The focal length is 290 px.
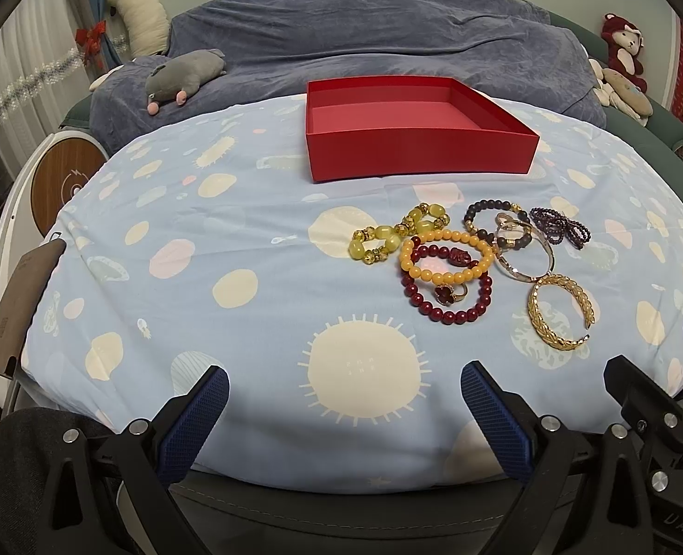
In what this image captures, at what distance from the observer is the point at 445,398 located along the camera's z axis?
132 millimetres

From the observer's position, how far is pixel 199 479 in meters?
0.113

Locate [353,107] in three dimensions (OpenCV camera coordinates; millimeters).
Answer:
(18, -264, 387)

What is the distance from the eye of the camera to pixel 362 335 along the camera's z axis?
159 mm

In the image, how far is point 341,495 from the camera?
0.110 meters

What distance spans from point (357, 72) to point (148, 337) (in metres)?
0.967

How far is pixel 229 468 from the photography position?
116mm

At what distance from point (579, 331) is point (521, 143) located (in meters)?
0.189

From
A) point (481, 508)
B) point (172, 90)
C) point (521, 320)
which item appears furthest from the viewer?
point (172, 90)

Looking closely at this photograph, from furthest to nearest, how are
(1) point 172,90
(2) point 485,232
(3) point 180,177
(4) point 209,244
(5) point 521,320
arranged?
(1) point 172,90, (3) point 180,177, (4) point 209,244, (2) point 485,232, (5) point 521,320

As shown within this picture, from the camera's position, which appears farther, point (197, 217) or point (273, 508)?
point (197, 217)

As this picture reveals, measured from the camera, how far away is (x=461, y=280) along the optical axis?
0.165 meters

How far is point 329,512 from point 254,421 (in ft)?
0.202

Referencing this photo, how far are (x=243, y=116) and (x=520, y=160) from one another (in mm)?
425

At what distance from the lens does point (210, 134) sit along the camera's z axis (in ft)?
1.255

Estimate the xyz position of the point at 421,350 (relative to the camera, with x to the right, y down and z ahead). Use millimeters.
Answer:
(44, 41, 150)

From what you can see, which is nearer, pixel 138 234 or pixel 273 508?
pixel 273 508

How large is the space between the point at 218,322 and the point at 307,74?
951 mm

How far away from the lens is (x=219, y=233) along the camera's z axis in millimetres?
224

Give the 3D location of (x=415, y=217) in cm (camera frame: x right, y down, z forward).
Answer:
(5.4, -4.4, 20.2)

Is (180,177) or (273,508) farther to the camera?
(180,177)

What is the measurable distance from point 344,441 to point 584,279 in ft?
0.699

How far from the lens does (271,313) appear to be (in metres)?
0.172
